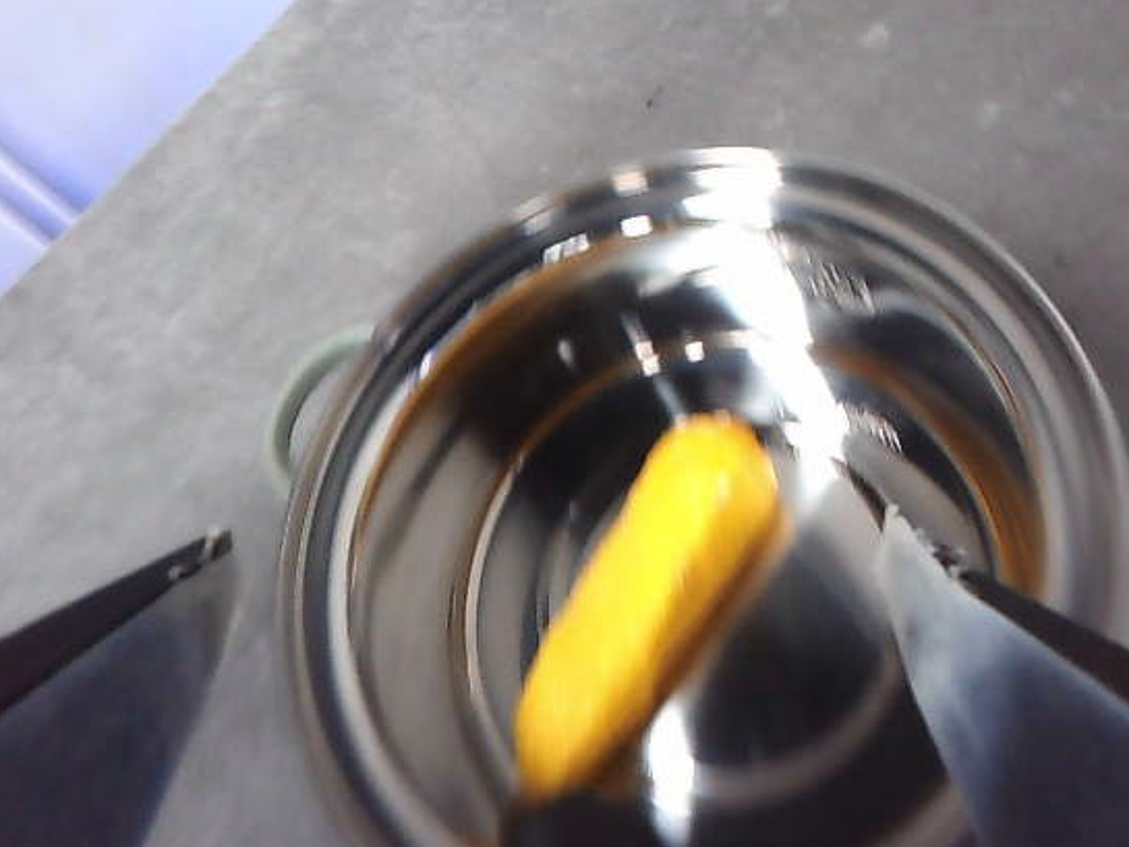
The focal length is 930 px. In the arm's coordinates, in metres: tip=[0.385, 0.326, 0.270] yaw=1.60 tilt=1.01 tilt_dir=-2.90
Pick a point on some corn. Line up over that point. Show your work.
Corn: at (653, 597)
Going straight down, the gripper lands at: (762, 807)
Error right in the image ≈ -0.023 m
Error up in the image ≈ 0.058 m
Image right, in the arm's axes = (cos(yaw), sin(yaw)) = (cos(1.60), sin(1.60)) = (-0.029, 1.000)
Image up, in the arm's axes = (-sin(yaw), cos(yaw)) = (-1.000, -0.029)
Move = error right · image right + error up · image up = -0.023 · (-0.029, 1.000) + 0.058 · (-1.000, -0.029) = (-0.057, -0.025) m
Goal = tip + move = (0.385, 0.326) + (-0.057, -0.025) = (0.328, 0.301) m
Length of the move = √((-0.057)² + (-0.025)²) = 0.062 m
Lined up before the move (within 0.02 m)? 0.062 ≥ 0.02, so no
